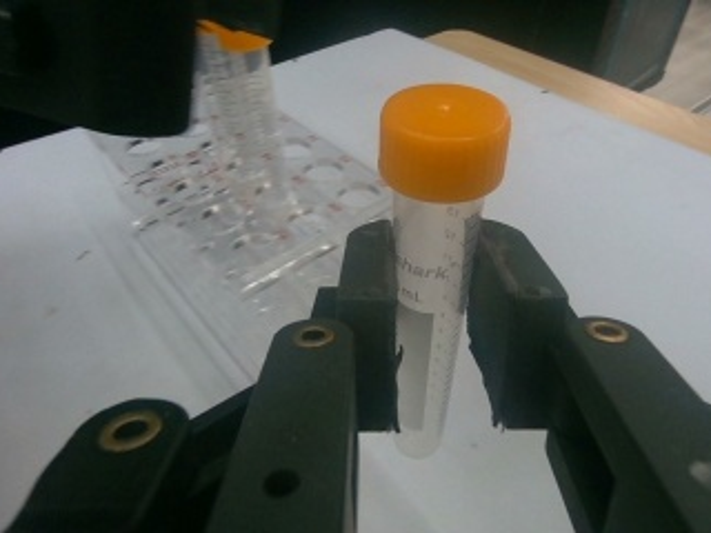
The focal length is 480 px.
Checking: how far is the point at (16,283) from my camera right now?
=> About 26.9cm.
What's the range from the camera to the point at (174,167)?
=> 21.7cm or so.
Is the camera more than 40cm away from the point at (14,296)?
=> no
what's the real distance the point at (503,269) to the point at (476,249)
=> About 0.8cm, straight-line.
